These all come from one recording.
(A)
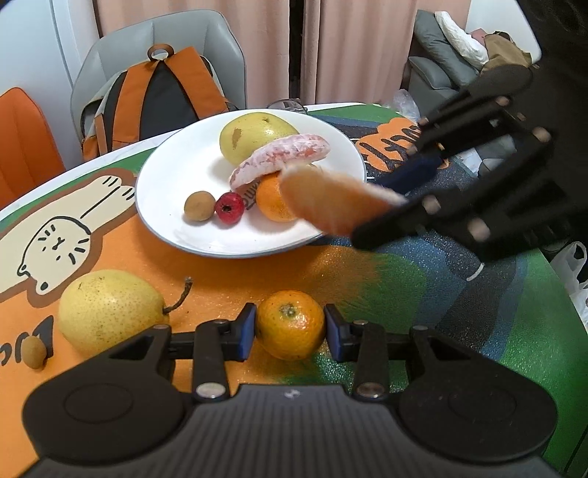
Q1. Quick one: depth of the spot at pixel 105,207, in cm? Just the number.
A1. 25.4

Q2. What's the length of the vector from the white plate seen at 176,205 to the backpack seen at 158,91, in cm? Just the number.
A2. 43.0

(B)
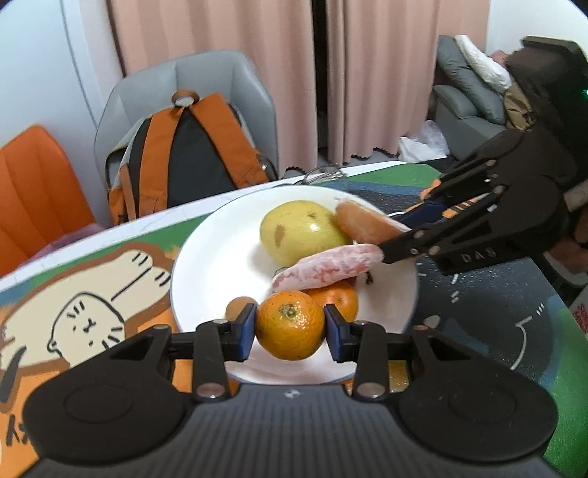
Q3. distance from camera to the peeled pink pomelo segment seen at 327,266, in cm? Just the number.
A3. 18.6

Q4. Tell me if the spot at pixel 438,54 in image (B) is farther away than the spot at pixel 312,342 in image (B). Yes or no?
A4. yes

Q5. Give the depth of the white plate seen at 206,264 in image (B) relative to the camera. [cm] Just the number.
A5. 24.6

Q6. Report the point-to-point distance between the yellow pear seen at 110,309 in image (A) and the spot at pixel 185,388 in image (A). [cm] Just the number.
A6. 7.3

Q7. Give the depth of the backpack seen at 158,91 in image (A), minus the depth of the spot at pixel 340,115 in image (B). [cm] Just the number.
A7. -95.1

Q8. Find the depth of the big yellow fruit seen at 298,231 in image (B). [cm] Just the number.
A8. 21.8

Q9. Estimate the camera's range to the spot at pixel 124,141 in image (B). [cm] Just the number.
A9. 53.6

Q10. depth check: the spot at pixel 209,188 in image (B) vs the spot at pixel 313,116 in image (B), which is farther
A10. spot at pixel 313,116 in image (B)

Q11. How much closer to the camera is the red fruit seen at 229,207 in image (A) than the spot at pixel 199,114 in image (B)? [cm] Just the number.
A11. 31.1

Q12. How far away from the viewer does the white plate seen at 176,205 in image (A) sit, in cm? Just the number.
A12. 23.4

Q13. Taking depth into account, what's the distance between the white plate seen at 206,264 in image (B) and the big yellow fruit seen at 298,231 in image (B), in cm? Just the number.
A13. 9.4

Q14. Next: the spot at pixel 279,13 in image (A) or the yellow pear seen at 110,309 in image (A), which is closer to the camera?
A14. yellow pear seen at 110,309 in image (A)

